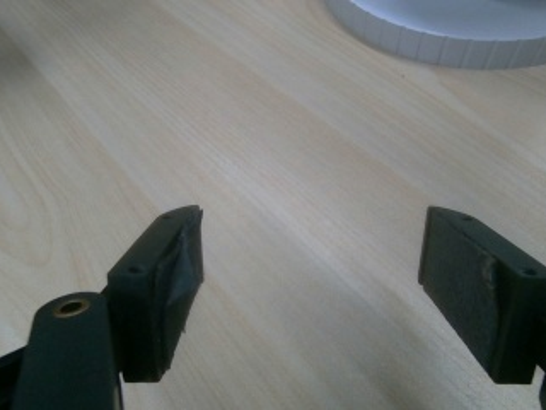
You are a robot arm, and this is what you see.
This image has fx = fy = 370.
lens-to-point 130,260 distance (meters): 0.070
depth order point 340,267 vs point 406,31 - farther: point 406,31
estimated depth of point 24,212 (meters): 0.169
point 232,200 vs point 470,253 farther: point 232,200
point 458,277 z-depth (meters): 0.084
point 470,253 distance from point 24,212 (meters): 0.180
